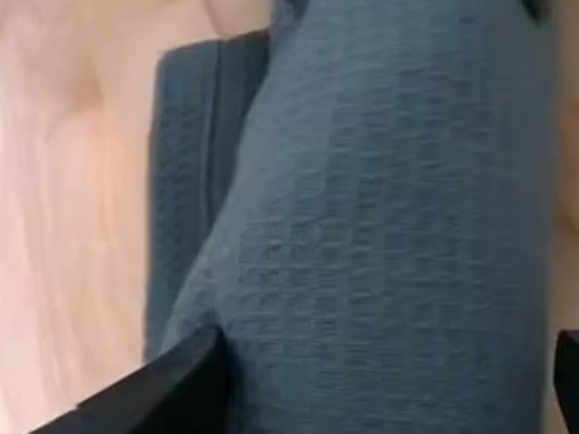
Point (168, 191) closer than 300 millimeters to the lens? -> Yes
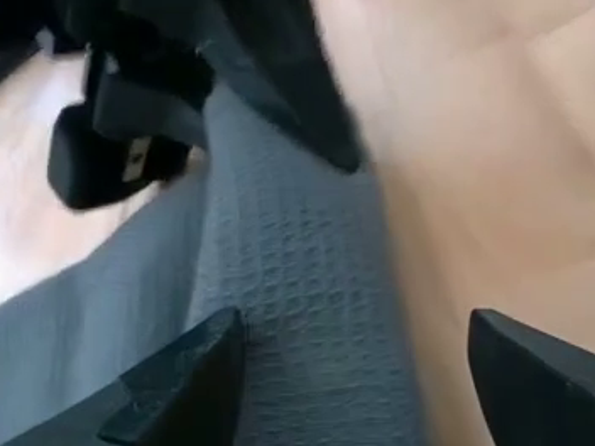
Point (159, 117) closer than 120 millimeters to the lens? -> No
